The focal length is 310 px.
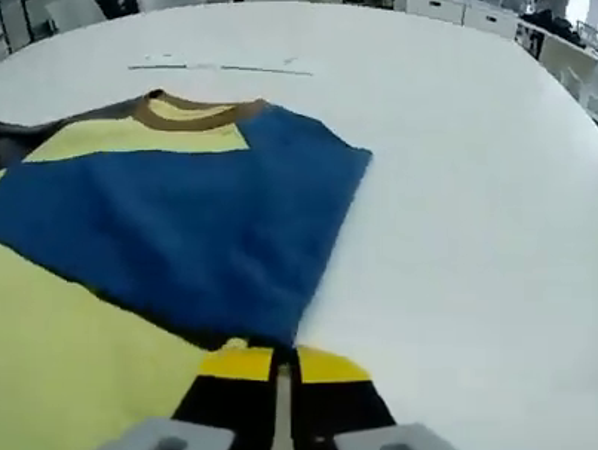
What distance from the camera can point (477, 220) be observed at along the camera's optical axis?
177mm

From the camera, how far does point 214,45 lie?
41.9 cm

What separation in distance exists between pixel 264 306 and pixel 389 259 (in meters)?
0.071

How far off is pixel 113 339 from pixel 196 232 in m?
0.070

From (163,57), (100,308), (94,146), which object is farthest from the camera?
(163,57)

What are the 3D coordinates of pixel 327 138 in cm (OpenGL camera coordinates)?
(2.1, 6.2, -21.8)

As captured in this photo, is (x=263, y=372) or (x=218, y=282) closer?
(x=263, y=372)

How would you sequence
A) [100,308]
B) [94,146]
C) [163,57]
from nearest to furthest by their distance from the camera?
[100,308] → [94,146] → [163,57]

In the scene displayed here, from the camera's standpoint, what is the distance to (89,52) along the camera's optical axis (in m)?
0.502

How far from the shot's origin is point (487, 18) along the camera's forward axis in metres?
1.466

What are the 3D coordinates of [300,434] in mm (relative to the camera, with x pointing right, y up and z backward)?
(1, -52, -65)

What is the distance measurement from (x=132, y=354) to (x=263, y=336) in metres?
0.060

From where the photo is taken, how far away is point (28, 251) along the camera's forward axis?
0.144m

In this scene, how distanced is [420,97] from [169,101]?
0.259 m

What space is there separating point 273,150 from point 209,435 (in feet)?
0.588

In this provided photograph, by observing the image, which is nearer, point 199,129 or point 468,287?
point 468,287

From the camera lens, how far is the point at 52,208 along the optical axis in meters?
0.165

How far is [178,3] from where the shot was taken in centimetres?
224.8

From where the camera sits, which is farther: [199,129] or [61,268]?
[199,129]

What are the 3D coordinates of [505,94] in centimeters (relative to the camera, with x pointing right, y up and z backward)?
(28.0, 16.6, -32.4)

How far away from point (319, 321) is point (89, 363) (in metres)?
0.109

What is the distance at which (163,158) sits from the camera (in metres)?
0.199

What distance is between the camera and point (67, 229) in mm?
156
